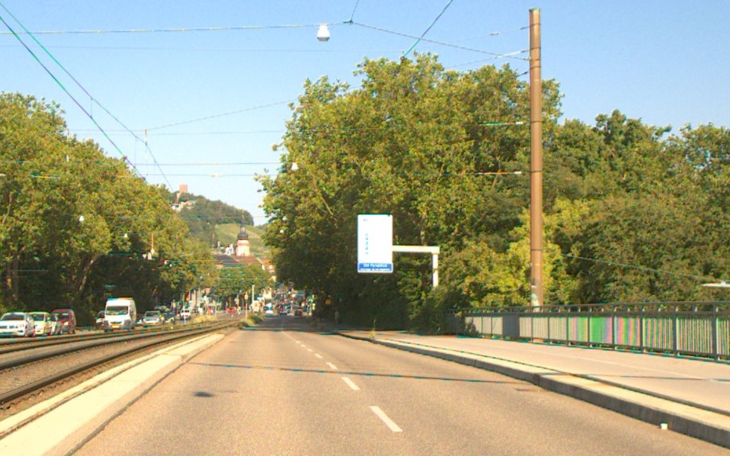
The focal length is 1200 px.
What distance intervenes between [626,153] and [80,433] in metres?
60.7

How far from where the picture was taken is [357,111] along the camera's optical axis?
69876 millimetres

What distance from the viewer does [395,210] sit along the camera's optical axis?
78659mm

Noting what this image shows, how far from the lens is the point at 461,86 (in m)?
69.1

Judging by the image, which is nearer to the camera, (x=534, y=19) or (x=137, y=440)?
(x=137, y=440)

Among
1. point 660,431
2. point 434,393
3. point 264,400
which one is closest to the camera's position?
point 660,431

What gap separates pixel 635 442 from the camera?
1240 centimetres

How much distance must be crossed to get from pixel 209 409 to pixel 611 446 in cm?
525

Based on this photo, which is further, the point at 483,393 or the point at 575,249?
the point at 575,249

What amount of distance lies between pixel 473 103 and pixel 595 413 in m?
57.4

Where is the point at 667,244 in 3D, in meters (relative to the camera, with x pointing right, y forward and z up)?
(12.10, 49.09, -0.66)

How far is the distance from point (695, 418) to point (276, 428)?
185 inches

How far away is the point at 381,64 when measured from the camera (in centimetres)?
7327

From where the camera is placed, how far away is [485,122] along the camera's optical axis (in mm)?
66908

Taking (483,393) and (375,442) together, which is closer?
(375,442)

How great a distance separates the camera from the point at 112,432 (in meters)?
12.3

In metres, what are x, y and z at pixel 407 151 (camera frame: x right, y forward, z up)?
(2.51, 72.23, 4.33)

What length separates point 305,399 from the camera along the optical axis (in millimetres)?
16818

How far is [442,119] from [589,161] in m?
8.53

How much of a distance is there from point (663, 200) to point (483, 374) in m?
33.0

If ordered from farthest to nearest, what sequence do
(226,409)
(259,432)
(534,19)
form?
(534,19)
(226,409)
(259,432)

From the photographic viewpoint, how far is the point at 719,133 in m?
59.9

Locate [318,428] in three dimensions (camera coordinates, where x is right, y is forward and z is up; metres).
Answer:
(-0.51, 13.18, -2.10)
